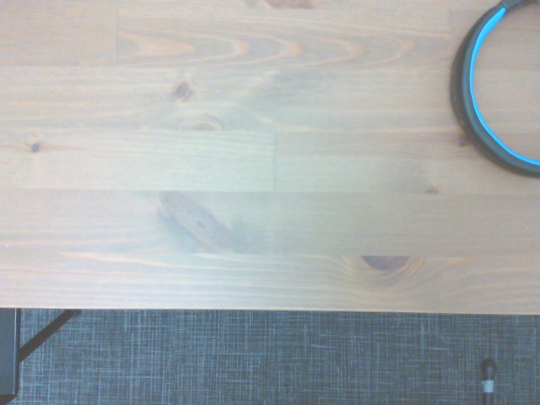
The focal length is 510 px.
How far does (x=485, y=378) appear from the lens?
1148mm

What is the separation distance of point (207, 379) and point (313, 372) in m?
0.24

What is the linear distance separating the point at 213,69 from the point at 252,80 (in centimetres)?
3.0

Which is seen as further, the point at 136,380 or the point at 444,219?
the point at 136,380

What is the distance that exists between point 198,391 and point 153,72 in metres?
0.95

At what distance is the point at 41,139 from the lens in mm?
377

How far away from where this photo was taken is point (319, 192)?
372 millimetres

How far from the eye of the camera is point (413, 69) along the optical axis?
0.38 metres

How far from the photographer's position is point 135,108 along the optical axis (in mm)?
377

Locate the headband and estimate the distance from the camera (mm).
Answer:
[467, 101], 348 mm

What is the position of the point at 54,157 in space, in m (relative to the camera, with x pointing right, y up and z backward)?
(-0.158, 0.030, -0.376)

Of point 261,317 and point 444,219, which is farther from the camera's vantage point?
point 261,317

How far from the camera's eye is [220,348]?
45.87 inches

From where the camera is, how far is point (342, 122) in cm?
37.4

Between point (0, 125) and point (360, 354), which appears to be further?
point (360, 354)

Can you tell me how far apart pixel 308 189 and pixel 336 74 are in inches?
3.42

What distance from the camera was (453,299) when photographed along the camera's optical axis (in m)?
0.37

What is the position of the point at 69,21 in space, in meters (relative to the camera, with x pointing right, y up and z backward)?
(-0.149, 0.131, -0.382)
